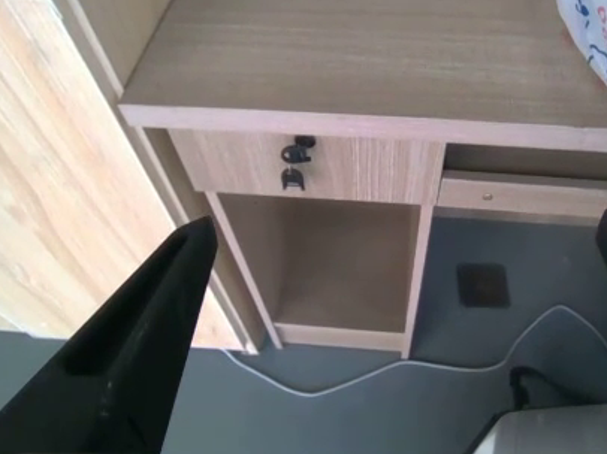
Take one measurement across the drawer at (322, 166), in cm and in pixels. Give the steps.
True size ≈ 29.4 cm
Edges: (183, 159), (439, 173)
Size in the image = √((439 - 183)² + (173 - 159)²) = 256 px
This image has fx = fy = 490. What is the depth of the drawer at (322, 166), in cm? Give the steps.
Depth = focal length · true size / size in the image = 490 · 29.4 / 256 = 56.3 cm
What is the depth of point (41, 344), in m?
1.118
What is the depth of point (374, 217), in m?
1.154
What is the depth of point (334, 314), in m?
1.026
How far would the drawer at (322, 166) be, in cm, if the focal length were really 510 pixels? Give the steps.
Depth = focal length · true size / size in the image = 510 · 29.4 / 256 = 58.6 cm
